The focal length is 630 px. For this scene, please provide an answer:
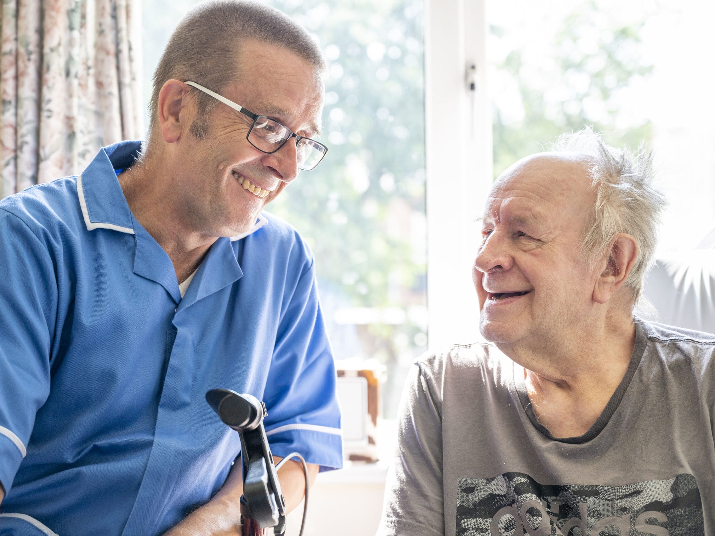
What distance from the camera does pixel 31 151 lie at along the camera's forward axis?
220 centimetres

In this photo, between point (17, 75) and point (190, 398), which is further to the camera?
point (17, 75)

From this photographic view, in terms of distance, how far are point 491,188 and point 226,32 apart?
637 millimetres

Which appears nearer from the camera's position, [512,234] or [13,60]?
[512,234]

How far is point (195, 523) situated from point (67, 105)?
1.64 metres

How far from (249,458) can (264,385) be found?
0.46 metres

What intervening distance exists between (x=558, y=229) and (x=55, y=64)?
1.84 metres

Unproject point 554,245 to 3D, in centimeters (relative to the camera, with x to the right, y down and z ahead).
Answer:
(39, -4, 123)

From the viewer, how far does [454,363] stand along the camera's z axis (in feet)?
4.56

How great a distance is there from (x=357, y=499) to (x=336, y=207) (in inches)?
44.1

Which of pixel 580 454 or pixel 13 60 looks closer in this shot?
pixel 580 454

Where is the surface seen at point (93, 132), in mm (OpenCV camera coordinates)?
(-952, -486, 2278)

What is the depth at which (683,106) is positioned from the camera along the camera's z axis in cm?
250

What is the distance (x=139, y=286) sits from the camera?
3.98ft

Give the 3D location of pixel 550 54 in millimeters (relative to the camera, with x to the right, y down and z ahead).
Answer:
(777, -859, 2541)

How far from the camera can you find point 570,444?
120cm

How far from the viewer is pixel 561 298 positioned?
1.23 metres

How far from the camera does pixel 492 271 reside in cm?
128

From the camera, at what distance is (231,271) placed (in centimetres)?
134

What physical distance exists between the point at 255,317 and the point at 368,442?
1056 mm

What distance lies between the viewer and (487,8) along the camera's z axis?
256cm
